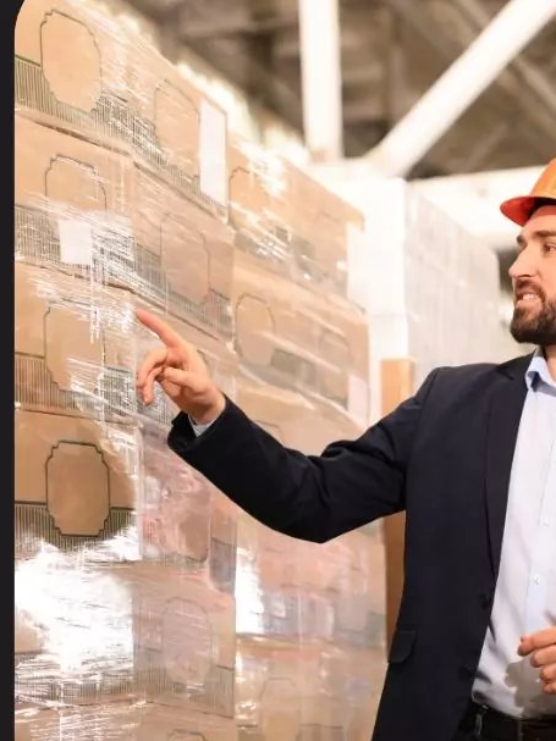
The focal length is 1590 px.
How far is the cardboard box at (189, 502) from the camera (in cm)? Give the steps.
Opposite edges: (145, 422), (232, 592)
Actual size ≈ 35.1 cm
Size in pixels = √((232 − 145)² + (592 − 422)²) = 191 px
Depth = focal length × actual size ÷ size in pixels = 1590 × 35.1 ÷ 191 = 292.2 cm
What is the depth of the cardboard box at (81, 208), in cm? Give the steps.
Opposite edges: (17, 114), (130, 281)
Actual size ≈ 34.6 cm
Size in pixels = √((130 − 17)² + (281 − 114)²) = 202 px
Depth = focal length × actual size ÷ size in pixels = 1590 × 34.6 ÷ 202 = 272.3 cm
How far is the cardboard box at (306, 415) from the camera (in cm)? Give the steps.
Opposite edges: (235, 392), (359, 435)
Actual size ≈ 27.7 cm
Size in pixels = √((359 − 235)² + (435 − 392)²) = 131 px
Depth = focal length × actual size ÷ size in pixels = 1590 × 27.7 ÷ 131 = 336.2 cm
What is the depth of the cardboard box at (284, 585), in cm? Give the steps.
Opposite edges: (249, 517), (249, 635)
Actual size ≈ 24.1 cm
Size in pixels = 635 − 517 = 118 px
Depth = focal length × actual size ÷ size in pixels = 1590 × 24.1 ÷ 118 = 324.7 cm
